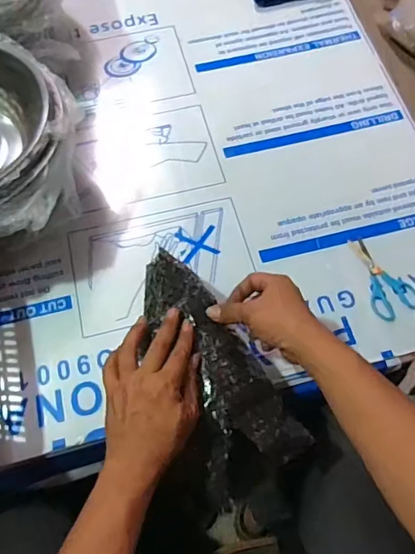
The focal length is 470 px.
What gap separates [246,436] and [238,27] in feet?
2.240

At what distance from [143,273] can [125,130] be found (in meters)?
0.251

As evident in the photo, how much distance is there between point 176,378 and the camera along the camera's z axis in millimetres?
447

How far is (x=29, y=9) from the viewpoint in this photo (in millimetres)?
639

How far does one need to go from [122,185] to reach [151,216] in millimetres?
70

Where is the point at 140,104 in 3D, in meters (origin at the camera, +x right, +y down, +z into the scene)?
(-0.112, -0.286, 0.755)

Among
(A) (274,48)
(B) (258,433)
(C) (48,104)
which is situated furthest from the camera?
(A) (274,48)

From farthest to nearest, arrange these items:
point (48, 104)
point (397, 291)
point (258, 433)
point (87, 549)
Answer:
1. point (397, 291)
2. point (48, 104)
3. point (258, 433)
4. point (87, 549)

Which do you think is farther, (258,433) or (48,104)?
(48,104)

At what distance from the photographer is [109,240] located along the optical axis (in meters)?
0.659

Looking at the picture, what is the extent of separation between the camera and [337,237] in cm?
67.1

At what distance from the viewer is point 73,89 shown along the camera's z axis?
75.3 centimetres

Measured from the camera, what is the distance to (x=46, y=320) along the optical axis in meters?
0.615

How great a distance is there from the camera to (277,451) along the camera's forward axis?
1.513 feet

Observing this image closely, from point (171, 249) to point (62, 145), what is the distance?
0.664 ft

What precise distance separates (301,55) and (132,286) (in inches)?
19.84

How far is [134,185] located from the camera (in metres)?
0.696

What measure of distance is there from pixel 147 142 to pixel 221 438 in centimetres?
46.9

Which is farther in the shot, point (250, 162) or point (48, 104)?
point (250, 162)

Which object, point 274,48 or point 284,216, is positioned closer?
point 284,216

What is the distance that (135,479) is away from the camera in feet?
1.341

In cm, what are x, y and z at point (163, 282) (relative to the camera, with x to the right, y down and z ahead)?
(-5.5, 0.6, 59.1)

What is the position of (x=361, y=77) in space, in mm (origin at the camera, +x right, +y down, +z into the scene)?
(260, -337, 769)
